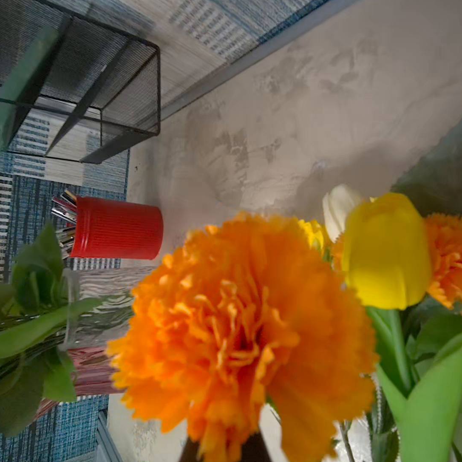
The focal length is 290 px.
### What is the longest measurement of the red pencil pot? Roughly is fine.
151 millimetres.

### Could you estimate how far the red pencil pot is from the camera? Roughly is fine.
520 millimetres.

